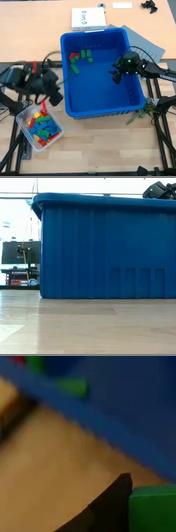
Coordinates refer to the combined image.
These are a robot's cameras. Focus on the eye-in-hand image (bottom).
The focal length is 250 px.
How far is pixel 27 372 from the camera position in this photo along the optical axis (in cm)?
30.3

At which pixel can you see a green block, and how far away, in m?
(173, 529), 0.077 m

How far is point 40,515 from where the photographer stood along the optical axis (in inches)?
18.56

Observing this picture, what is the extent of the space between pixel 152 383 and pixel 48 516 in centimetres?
30.7

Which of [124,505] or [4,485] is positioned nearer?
[124,505]

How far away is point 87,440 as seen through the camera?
0.489 meters

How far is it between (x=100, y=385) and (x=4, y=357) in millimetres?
215

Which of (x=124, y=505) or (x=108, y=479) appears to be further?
(x=108, y=479)

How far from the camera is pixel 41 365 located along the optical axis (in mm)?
520

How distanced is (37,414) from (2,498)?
171 millimetres

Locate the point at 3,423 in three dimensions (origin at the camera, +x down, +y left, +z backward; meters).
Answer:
(-0.041, 0.163, -0.555)

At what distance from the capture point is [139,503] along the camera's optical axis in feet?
0.264

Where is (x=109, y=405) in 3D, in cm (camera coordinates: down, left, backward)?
(-7.1, -4.2, -47.5)

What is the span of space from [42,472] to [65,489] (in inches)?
2.18

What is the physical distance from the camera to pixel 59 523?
0.456 m

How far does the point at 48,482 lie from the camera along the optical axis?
486 mm

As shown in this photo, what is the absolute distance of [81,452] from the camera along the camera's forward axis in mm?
485

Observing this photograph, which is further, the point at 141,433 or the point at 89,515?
the point at 141,433
